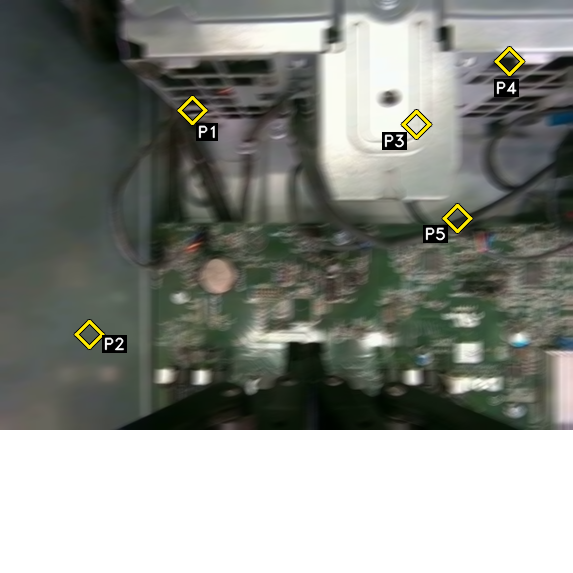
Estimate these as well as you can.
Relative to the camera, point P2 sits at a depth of 15.2 cm.
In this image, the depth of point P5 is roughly 21.7 cm.
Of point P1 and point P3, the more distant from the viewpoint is point P1.
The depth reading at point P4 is 13.5 cm.
